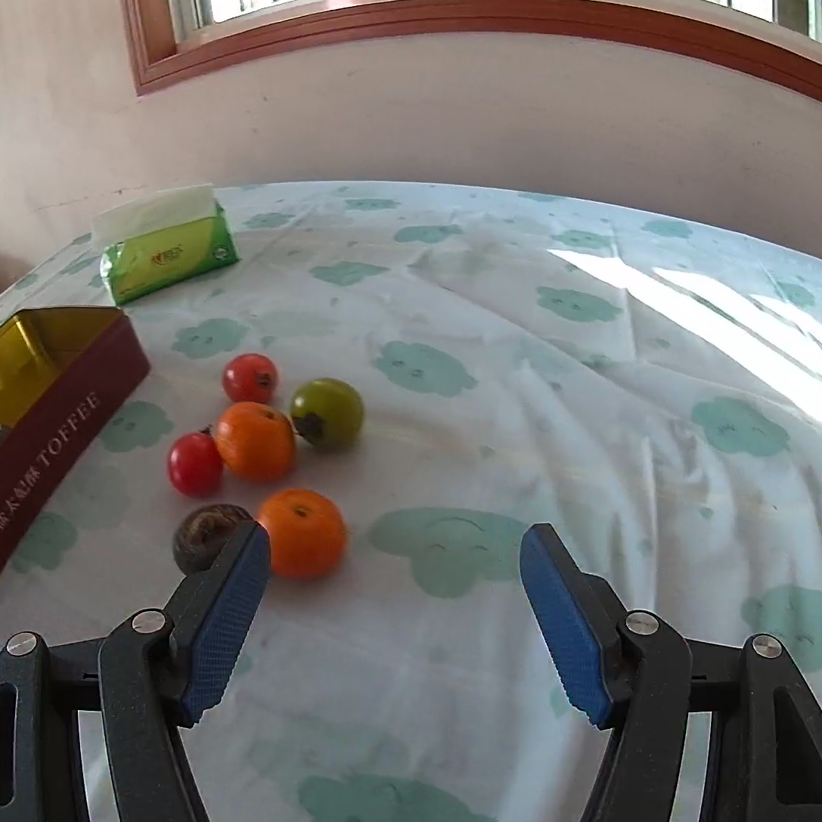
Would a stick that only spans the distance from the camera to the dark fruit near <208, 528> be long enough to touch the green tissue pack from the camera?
no
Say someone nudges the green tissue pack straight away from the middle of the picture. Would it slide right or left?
left
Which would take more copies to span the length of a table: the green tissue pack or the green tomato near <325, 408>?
the green tomato
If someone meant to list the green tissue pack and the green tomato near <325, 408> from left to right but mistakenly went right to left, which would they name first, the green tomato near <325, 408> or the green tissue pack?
the green tomato
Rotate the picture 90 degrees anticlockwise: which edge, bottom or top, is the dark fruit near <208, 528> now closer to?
bottom
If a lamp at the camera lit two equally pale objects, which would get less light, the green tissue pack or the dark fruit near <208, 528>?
the green tissue pack
